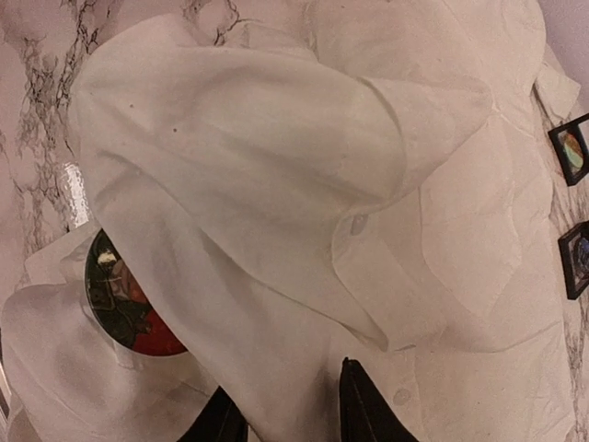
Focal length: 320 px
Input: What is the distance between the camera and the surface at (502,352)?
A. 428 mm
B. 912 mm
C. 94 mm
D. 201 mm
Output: D.
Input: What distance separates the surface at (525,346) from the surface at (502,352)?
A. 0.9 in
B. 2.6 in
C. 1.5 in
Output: C.
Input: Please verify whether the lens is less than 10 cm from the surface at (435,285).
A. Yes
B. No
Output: B.
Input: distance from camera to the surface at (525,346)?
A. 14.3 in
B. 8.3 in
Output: B.
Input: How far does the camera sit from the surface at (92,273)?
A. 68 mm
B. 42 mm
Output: A.
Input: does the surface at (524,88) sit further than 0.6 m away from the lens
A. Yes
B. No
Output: B.
